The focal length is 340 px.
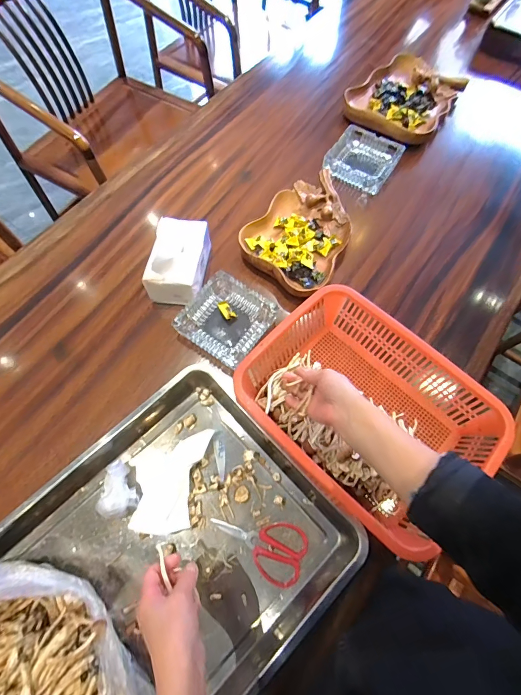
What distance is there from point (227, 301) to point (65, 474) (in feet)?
1.310

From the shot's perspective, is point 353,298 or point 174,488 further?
point 353,298

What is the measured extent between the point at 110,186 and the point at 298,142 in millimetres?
492

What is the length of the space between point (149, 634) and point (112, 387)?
38.4cm

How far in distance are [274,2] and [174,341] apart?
2.300 metres

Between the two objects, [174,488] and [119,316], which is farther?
[119,316]

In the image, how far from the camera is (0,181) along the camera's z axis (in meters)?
1.816

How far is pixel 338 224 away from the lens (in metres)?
0.750

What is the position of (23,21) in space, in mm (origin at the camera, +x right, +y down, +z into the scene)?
(-765, -1050, 1112)

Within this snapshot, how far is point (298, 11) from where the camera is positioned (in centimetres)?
213.8

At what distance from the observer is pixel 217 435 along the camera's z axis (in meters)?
0.586

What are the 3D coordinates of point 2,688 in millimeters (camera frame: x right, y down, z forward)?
(-304, 402, 406)

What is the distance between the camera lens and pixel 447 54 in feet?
5.345

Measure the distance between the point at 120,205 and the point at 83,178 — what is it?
0.639 m

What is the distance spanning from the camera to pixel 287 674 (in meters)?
0.474

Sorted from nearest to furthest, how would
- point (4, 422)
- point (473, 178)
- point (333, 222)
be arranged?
point (4, 422)
point (333, 222)
point (473, 178)

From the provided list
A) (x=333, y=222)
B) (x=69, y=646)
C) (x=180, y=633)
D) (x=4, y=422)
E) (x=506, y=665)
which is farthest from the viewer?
(x=333, y=222)

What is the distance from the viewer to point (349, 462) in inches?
20.23

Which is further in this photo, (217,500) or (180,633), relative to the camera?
(217,500)

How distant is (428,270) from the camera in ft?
2.418

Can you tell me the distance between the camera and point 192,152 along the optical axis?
87.6 centimetres

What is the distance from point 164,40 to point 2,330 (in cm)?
155.0

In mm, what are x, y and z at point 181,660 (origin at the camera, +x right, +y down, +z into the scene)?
(-74, 294, 324)
